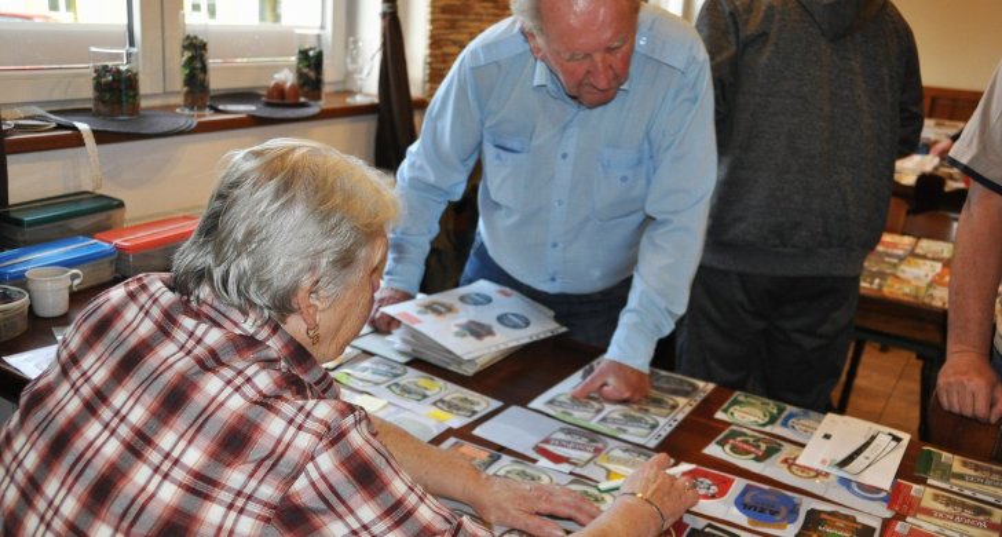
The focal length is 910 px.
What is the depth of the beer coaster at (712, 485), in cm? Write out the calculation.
Edge pixels: (683, 474), (728, 494)
True size ≈ 7.5 cm
Size in the image = sqrt((728 - 683)^2 + (494 - 474)^2) = 49 px
Distance from the camera = focal length * true size / size in the image = 910 * 7.5 / 49 = 139.3 cm
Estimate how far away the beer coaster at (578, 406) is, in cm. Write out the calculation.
Edge pixels: (545, 403), (602, 412)
True size ≈ 10.3 cm
Size in the image = sqrt((602 - 545)^2 + (412 - 403)^2) = 58 px
Distance from the camera = focal length * true size / size in the image = 910 * 10.3 / 58 = 161.6 cm
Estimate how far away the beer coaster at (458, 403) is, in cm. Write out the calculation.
Edge pixels: (433, 402), (491, 408)
True size ≈ 10.3 cm
Size in the image = sqrt((491 - 433)^2 + (408 - 402)^2) = 58 px
Distance from the camera = focal length * true size / size in the image = 910 * 10.3 / 58 = 161.6 cm
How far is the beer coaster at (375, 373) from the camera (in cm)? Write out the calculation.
Edge pixels: (332, 374), (408, 368)
True size ≈ 14.4 cm
Size in the image = sqrt((408 - 332)^2 + (374 - 368)^2) = 76 px
Distance from the camera = focal length * true size / size in the image = 910 * 14.4 / 76 = 172.4 cm
